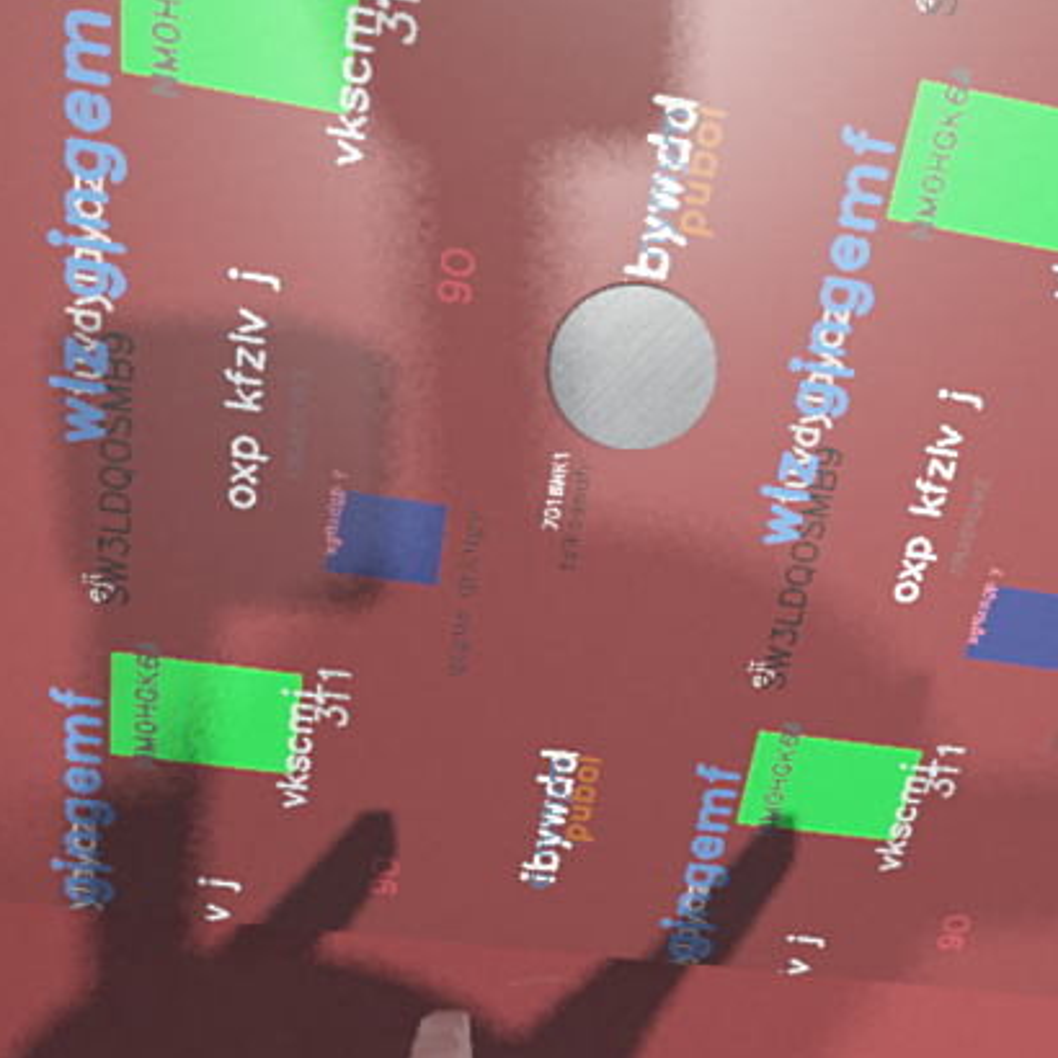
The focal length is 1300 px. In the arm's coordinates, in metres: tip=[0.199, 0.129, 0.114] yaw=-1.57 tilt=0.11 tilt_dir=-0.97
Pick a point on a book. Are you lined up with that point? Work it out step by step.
Book: pixel (778, 656)
Going straight down, the gripper lands at: (701, 655)
Offset right in the image: about 0.010 m
Offset up in the image: about 0.000 m
Image right, in the arm's axes = (cos(yaw), sin(yaw)) = (cos(-1.57), sin(-1.57)) = (0.001, -1.000)
Image up, in the arm's axes = (-sin(yaw), cos(yaw)) = (1.000, 0.001)
Move = offset right * image right + offset up * image up = 0.010 * (0.001, -1.000) + 0.000 * (1.000, 0.001) = (0.000, -0.010) m
Goal = tip + move = (0.199, 0.129) + (0.000, -0.010) = (0.199, 0.119) m
Length of the move = sqrt(0.000^2 + (-0.010)^2) = 0.010 m
Lined up (within 0.02 m)? 0.010 < 0.02, so yes
